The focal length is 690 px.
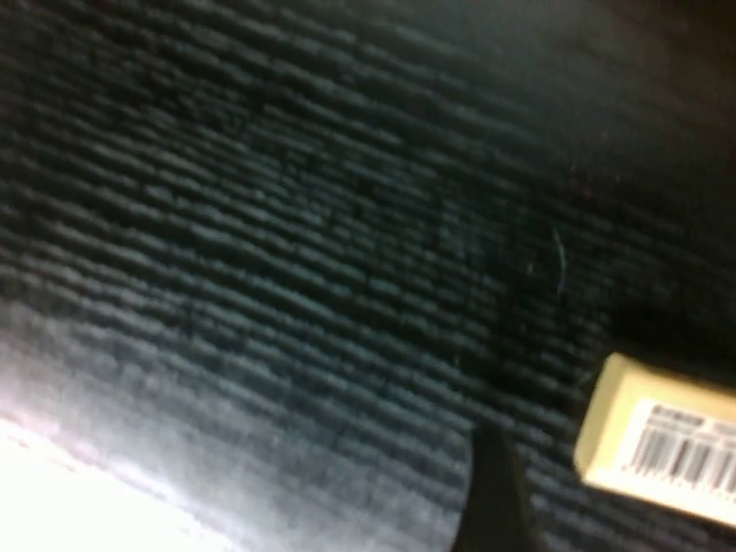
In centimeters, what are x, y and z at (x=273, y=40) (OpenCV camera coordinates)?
(-1.5, -4.3, 12.4)

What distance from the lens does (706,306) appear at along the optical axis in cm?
12.4

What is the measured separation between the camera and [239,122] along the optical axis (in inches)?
4.96

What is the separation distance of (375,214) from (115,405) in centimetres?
6.2

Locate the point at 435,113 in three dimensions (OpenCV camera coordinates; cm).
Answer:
(1.4, -3.0, 12.3)

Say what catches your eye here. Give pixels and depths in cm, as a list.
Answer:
- tabletop [286,265]: 12.9 cm
- eraser [659,443]: 11.4 cm

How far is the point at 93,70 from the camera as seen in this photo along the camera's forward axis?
127 mm

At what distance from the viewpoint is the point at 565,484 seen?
131mm

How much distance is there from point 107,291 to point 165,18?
51 mm

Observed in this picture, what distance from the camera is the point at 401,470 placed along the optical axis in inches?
5.18

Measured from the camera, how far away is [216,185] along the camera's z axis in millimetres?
128

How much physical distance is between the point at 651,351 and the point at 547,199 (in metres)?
0.033

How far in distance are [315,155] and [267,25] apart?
2.4cm

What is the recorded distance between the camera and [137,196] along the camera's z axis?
0.129 m

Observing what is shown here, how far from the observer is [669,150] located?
0.396 ft
